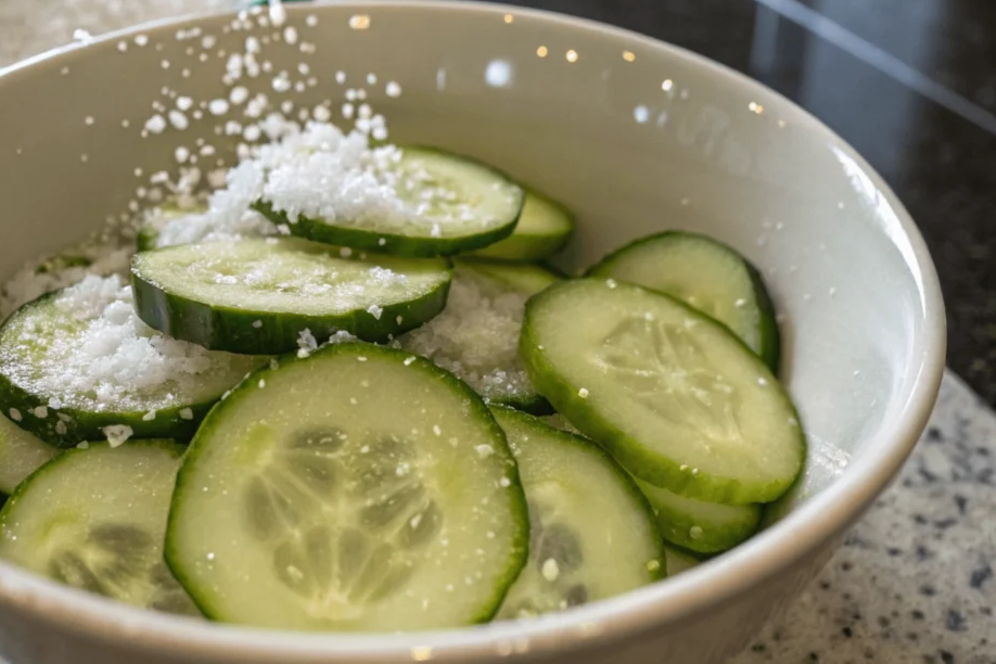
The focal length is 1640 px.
The cucumber slice seen at (349, 499) — depth? 21.8 cm
Pixel (316, 436) — depth? 22.5 cm
Pixel (88, 79) — depth? 28.5 cm
Pixel (133, 436) — depth? 23.7 cm
